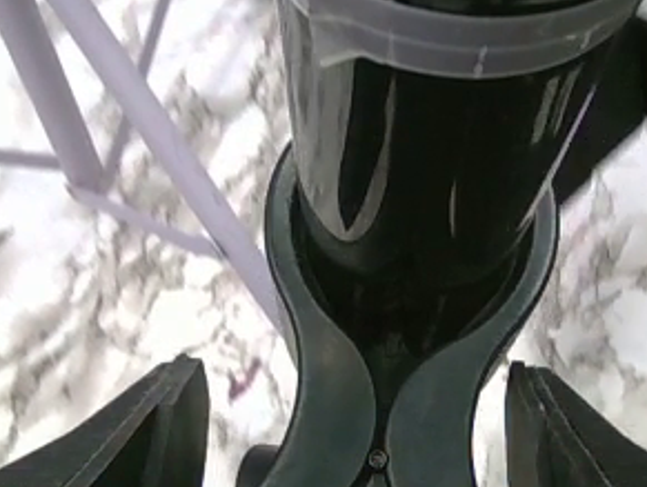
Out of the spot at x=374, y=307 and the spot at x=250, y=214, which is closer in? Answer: The spot at x=374, y=307 is the nearer one.
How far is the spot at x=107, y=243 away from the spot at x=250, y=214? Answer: It's about 81 mm.
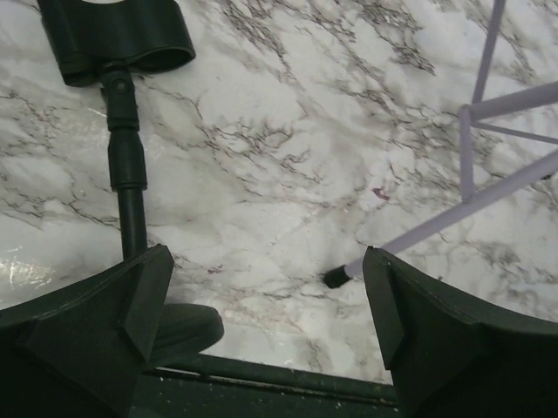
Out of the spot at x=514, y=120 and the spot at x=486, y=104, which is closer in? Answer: The spot at x=486, y=104 is the nearer one.
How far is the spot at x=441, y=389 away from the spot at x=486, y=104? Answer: It's about 359 mm.
